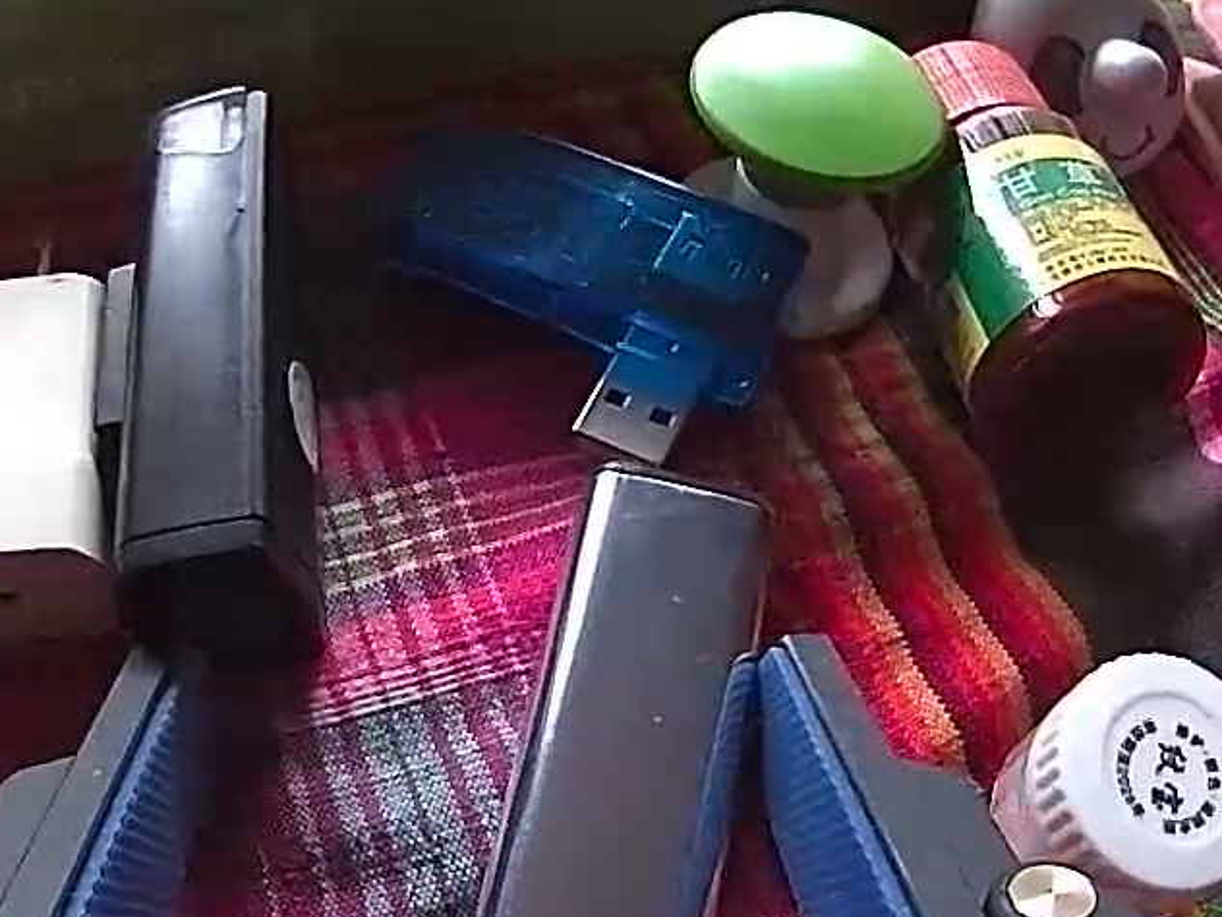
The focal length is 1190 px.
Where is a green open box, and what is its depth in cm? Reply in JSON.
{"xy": [482, 10], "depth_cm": 17.3}
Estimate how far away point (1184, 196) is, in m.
0.177
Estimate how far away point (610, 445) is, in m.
0.139
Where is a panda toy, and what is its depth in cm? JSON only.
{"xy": [1081, 49], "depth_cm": 16.6}
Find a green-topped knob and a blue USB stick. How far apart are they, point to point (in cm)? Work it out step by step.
Green-topped knob: at (820, 107), depth: about 14.2 cm
Blue USB stick: at (598, 252), depth: about 14.8 cm
Difference across the image: about 3.3 cm
Depth difference = 14.8 - 14.2 = 0.6 cm
Total distance = sqrt(difference across the image^2 + depth difference^2) = sqrt(3.3^2 + 0.6^2) = 3.4 cm
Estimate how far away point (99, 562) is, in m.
0.116
